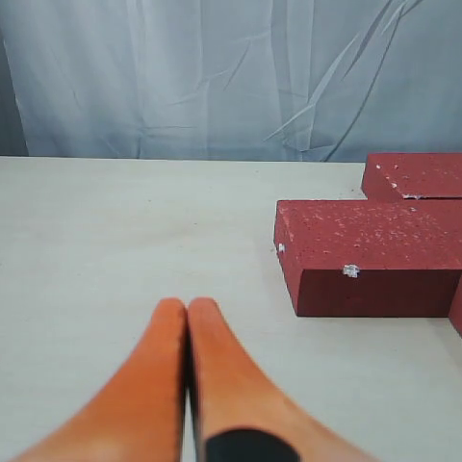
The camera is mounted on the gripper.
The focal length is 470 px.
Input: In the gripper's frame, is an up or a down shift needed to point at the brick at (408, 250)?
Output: Down.
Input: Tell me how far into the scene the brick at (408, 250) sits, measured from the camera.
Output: 40.0 centimetres.
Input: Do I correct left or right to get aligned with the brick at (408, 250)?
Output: Right.
